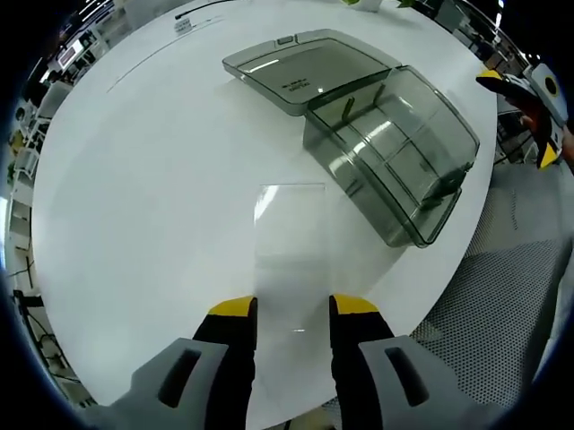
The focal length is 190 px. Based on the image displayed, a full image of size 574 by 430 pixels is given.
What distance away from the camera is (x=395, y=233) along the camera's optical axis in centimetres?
11.3

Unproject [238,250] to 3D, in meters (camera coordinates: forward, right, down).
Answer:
(0.132, -0.039, 0.026)

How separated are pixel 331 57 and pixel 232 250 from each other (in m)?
0.218

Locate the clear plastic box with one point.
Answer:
(395, 161)

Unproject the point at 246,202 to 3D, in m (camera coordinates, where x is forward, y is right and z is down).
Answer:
(0.139, -0.034, -0.009)

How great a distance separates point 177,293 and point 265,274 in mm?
76

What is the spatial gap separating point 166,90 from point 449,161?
36.1 centimetres

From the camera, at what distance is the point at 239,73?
134mm

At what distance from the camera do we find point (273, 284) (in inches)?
5.06

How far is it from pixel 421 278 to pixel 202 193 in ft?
0.661

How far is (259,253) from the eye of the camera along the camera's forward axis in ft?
0.434

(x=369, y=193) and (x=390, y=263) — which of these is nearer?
(x=369, y=193)

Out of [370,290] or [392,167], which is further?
[392,167]

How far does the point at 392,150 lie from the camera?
0.154m

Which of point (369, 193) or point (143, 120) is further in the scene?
point (143, 120)

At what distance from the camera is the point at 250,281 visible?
0.128m

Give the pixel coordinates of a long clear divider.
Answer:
(291, 242)

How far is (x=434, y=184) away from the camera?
150 millimetres

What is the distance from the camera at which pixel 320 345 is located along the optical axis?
120mm
